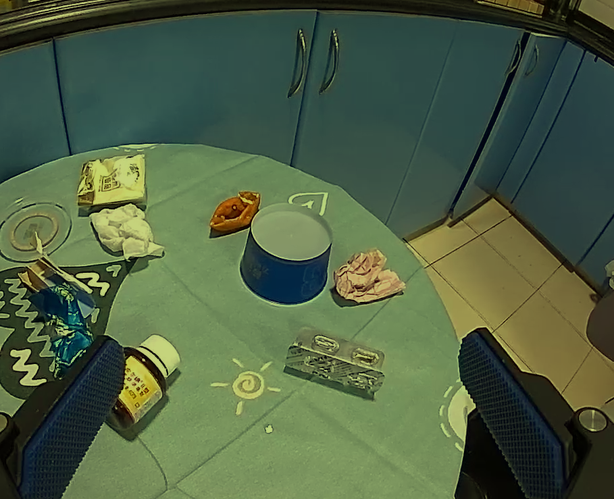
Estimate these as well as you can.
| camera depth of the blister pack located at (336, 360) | 0.303m |
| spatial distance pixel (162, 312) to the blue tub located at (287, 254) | 0.115m |
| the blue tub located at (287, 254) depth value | 0.331m |
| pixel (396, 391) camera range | 0.315m |
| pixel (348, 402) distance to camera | 0.303m |
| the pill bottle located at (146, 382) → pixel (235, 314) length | 0.109m |
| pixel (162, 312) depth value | 0.330m |
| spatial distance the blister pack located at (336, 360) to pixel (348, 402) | 0.035m |
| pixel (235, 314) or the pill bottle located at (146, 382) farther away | Pixel (235, 314) |
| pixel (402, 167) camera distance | 0.983m |
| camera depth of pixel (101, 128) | 0.470m |
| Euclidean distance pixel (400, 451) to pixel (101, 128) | 0.490m |
